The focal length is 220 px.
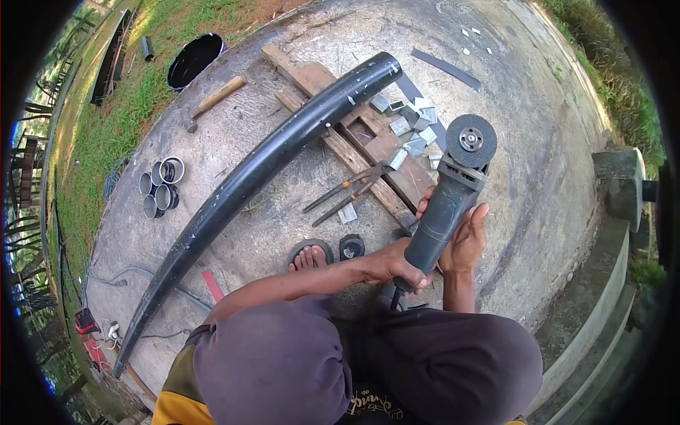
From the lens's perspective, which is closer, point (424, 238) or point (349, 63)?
point (424, 238)

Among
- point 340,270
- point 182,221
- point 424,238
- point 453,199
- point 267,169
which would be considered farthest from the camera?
point 182,221

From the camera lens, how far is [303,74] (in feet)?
1.358

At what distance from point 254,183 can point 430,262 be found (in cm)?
33.0

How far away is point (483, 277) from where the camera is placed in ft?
1.674

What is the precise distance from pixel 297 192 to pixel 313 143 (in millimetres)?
121

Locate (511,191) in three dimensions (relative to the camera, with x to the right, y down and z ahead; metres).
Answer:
(0.498, -0.070, 0.487)

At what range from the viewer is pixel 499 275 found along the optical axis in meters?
0.508

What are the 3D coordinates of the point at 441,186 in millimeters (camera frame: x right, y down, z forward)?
(134, -37, 264)

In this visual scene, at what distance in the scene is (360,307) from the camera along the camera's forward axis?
1.721ft

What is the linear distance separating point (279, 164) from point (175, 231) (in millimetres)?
395

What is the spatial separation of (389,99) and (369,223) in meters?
0.309

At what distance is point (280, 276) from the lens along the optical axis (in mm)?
322

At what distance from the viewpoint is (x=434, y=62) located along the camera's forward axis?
45.5cm

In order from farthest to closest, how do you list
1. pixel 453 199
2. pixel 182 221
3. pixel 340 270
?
pixel 182 221, pixel 340 270, pixel 453 199

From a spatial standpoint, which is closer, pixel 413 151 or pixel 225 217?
pixel 225 217

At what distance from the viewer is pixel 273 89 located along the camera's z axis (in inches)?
18.48

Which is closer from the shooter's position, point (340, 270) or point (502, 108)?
point (340, 270)

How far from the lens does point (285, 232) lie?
1.662 ft

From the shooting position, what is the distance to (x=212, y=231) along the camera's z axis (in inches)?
15.69

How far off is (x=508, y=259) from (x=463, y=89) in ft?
1.689

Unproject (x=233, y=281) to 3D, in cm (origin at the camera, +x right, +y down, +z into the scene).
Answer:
(-28.3, 17.5, 51.2)

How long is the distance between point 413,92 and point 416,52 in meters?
0.141
